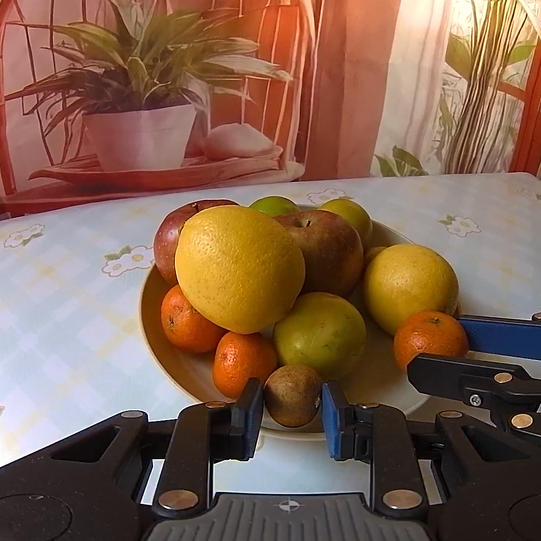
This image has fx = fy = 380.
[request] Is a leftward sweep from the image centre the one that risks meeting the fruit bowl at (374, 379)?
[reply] No.
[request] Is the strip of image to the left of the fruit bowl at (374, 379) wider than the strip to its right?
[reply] Yes.
